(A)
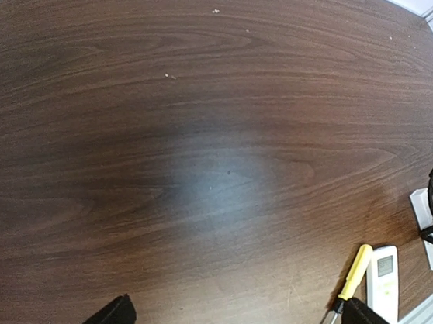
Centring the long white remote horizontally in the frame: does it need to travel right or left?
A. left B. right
A.
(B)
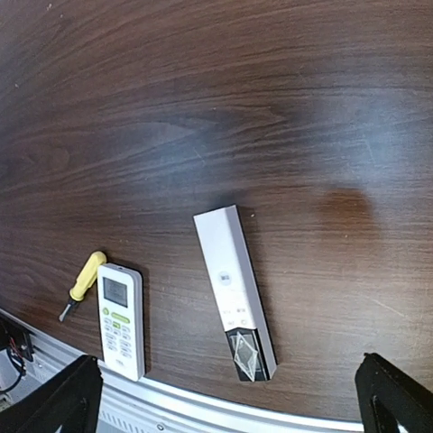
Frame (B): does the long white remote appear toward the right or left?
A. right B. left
B.
